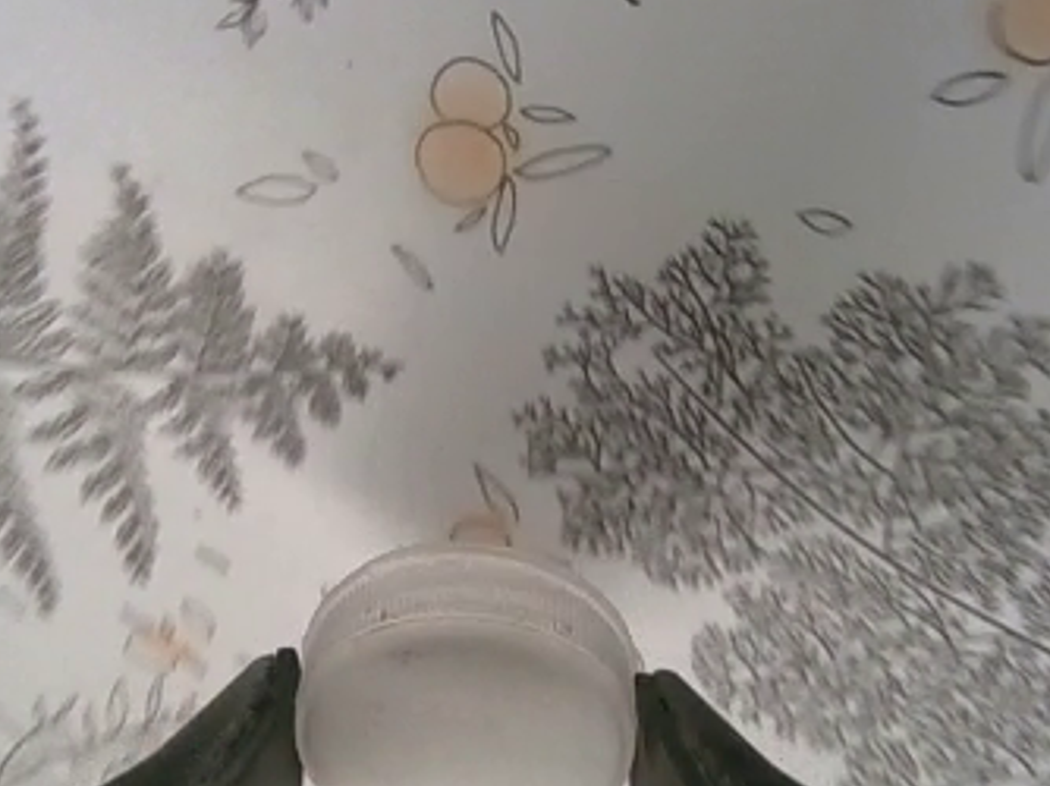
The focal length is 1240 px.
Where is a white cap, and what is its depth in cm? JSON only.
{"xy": [466, 715], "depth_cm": 13.4}
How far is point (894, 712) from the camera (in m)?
0.18
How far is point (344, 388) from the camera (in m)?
0.16
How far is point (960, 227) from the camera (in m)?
0.14
